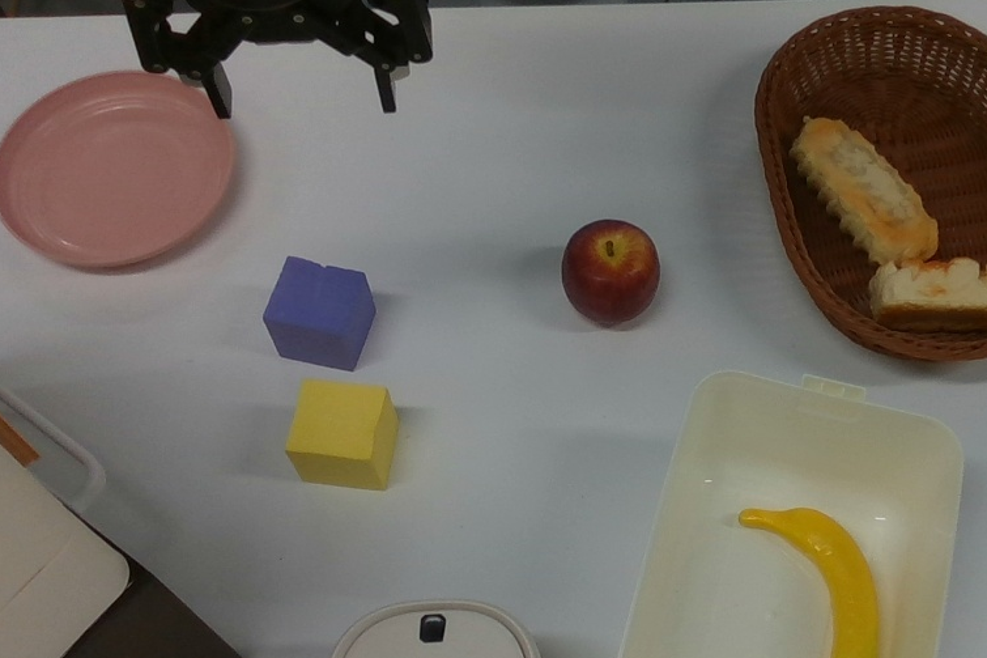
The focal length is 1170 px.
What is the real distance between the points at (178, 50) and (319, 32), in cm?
8.4
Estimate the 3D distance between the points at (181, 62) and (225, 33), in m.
0.048
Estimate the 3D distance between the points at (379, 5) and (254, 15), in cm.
6.2
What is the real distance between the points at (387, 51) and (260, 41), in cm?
6.5
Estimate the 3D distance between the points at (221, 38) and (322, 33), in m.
0.051
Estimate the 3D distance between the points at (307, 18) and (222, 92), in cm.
9.9
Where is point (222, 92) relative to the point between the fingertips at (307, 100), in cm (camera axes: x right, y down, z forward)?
-4.2, 0.1, -1.9
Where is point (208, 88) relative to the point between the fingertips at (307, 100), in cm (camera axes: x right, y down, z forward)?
-4.5, 0.3, -3.3
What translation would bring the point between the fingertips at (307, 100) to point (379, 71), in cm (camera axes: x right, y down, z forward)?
5.0, -0.5, -3.7
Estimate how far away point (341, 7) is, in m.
0.594
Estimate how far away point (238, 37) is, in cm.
59.9
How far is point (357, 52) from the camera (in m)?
0.618
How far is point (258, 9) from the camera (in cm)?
55.3
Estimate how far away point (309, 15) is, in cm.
58.9
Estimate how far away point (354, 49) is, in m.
0.614
